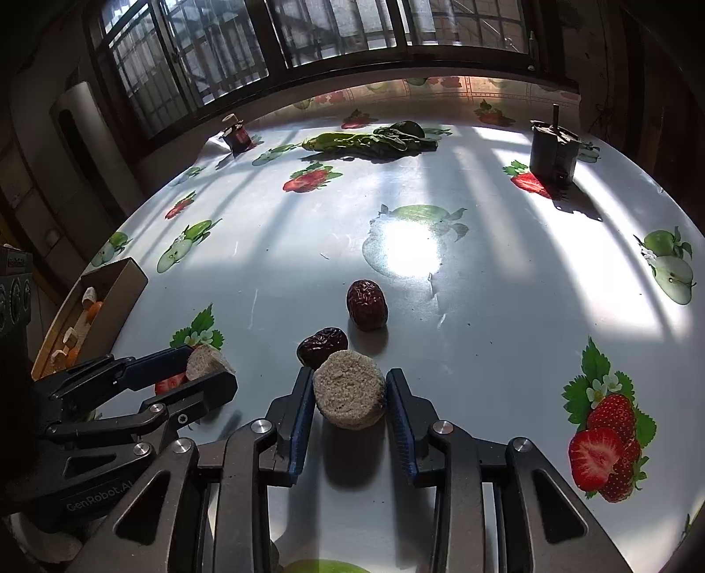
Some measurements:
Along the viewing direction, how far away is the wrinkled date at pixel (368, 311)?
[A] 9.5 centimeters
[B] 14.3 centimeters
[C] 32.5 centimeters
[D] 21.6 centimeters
B
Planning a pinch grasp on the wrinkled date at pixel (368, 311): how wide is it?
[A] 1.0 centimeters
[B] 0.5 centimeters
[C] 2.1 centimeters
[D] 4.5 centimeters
C
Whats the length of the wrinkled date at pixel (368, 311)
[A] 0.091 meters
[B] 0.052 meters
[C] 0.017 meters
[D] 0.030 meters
D
